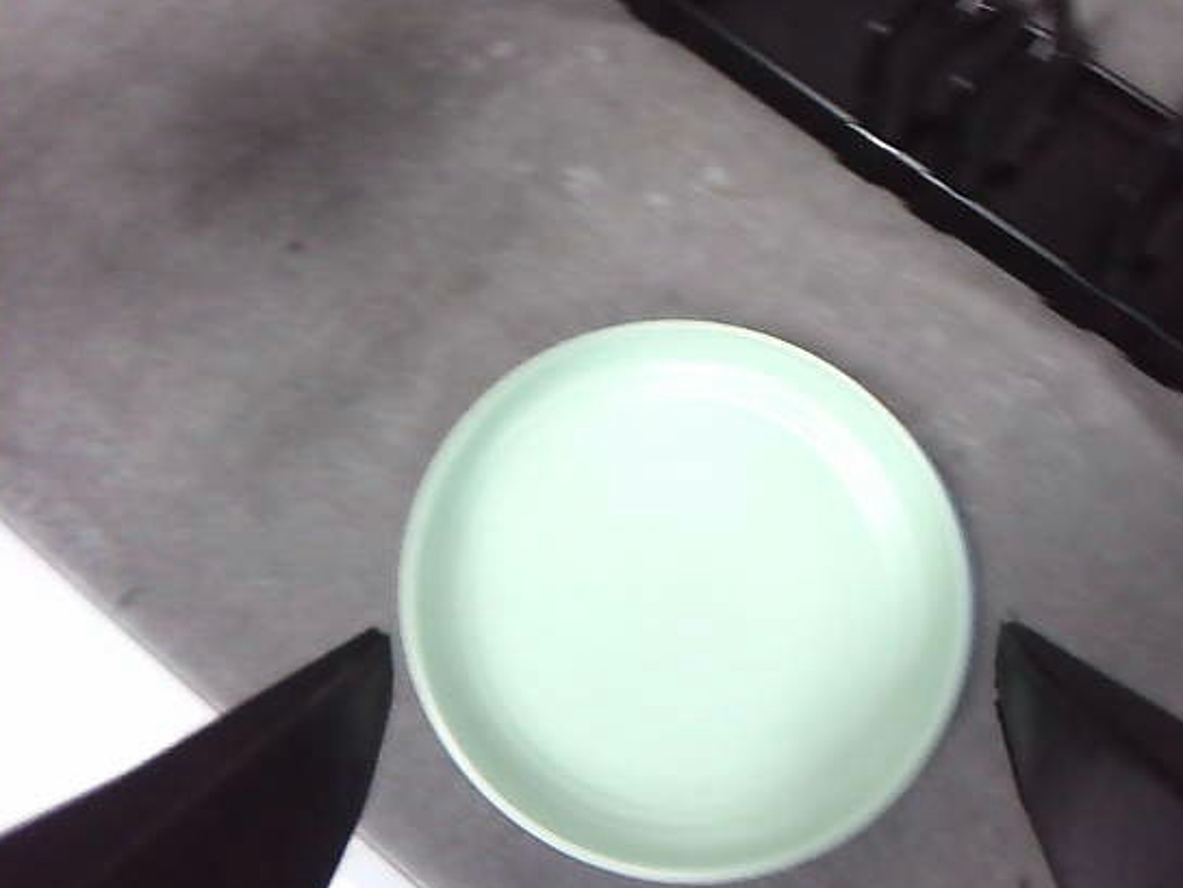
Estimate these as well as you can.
The green plate width?
1: 39.8 centimetres 2: 76.6 centimetres 3: 20.7 centimetres
3
the depth at the green plate?
1: 19.7 centimetres 2: 37.6 centimetres 3: 71.8 centimetres
2
